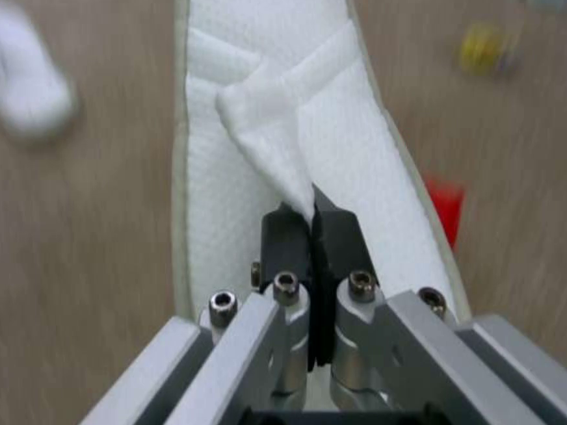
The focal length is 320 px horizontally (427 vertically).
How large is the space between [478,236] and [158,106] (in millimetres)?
401

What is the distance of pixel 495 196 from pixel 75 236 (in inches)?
18.09

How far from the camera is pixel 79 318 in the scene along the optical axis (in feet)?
0.91

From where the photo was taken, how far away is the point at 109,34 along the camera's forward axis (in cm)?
48.5

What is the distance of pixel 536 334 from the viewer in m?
0.29

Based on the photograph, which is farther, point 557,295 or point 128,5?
point 128,5

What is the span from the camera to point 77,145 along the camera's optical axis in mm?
372

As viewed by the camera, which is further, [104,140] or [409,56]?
[409,56]

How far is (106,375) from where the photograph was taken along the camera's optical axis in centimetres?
25.7

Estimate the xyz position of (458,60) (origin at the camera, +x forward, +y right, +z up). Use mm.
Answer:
(485, 269, 176)

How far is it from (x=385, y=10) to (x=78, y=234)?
0.54 metres

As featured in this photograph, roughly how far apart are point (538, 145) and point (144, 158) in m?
0.49

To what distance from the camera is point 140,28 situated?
19.52 inches

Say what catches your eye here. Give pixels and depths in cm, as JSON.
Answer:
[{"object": "white slipper", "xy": [19, 76], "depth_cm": 39.7}]

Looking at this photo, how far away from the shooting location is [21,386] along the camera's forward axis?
248mm

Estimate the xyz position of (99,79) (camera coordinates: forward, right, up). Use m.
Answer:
(0.431, -0.261, 0.142)

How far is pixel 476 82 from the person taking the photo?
0.46 meters

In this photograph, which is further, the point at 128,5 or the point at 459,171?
the point at 128,5
